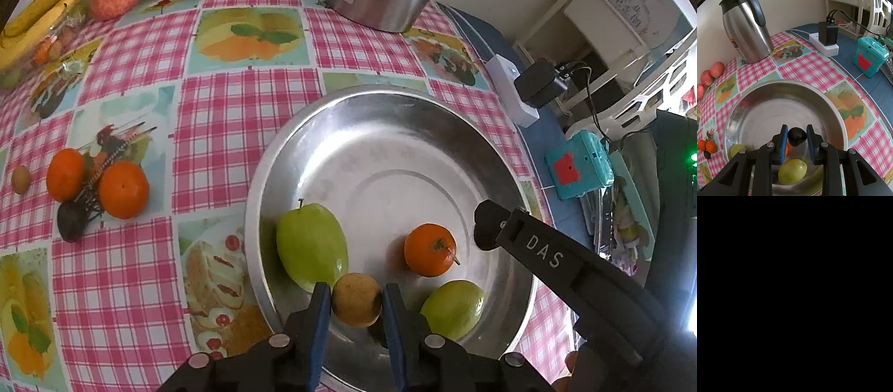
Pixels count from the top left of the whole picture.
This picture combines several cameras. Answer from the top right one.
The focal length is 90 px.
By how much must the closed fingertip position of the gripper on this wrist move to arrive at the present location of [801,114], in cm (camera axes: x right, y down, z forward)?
(0.9, -1.4, 4.4)

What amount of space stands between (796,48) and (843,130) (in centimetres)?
26.8

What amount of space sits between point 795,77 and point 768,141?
151 mm

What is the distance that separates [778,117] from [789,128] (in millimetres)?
30

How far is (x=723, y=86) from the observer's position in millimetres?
258

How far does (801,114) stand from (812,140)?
0.089 meters

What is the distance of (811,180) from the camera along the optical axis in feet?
0.352

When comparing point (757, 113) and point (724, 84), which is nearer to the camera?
point (757, 113)

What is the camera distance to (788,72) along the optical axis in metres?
0.225

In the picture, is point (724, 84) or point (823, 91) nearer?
point (823, 91)

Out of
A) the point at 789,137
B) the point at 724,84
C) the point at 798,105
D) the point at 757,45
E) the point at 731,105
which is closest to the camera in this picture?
the point at 789,137

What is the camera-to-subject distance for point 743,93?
0.729 feet

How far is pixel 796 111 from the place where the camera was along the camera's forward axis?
0.174 meters

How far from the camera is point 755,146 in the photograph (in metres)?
0.155

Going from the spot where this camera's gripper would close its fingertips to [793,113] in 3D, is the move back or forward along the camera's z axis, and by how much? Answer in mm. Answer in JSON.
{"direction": "forward", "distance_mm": 48}

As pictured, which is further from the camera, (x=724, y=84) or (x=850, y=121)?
(x=724, y=84)

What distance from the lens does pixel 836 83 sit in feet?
0.623

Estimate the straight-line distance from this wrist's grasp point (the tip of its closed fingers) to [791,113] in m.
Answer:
0.052

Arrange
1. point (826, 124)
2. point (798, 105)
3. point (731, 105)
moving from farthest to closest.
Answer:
point (731, 105) > point (798, 105) > point (826, 124)

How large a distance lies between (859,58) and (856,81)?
2.52 inches

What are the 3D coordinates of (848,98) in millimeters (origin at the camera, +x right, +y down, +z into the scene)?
(110, 1, 169)

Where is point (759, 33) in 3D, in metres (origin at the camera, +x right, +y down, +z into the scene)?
(-0.105, -0.191, 0.210)

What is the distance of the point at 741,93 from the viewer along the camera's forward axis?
8.78 inches

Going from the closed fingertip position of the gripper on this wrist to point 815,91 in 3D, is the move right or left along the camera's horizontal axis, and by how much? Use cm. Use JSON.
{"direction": "right", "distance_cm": 3.2}

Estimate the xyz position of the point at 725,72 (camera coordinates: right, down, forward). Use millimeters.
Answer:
(-290, -111, 299)

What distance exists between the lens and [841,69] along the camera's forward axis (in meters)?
0.205

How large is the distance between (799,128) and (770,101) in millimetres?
98
